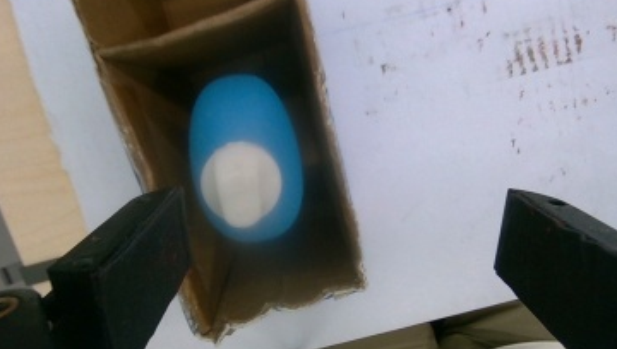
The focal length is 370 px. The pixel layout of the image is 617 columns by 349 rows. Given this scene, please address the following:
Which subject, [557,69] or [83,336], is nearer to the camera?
[83,336]

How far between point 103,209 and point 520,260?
0.367m

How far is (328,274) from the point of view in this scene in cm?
21.5

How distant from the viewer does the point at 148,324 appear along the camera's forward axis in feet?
0.253

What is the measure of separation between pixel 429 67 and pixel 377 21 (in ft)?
0.206

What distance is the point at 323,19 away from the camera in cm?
33.4

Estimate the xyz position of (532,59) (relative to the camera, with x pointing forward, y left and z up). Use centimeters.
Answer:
(34.6, -20.7, 10.7)

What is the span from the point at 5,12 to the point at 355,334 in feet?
1.469

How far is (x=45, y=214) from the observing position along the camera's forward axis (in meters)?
0.364

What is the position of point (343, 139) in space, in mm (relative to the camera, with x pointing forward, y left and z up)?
(349, -33, 33)

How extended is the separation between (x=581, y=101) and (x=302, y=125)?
10.50 inches

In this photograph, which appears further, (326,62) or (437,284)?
(437,284)

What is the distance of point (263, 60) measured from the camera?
32.9 centimetres

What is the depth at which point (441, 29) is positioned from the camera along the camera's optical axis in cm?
33.8

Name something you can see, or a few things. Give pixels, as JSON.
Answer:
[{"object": "cap", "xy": [240, 183]}]

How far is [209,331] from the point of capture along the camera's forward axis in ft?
0.648

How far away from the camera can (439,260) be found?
37.1cm

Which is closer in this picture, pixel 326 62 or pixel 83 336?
pixel 83 336
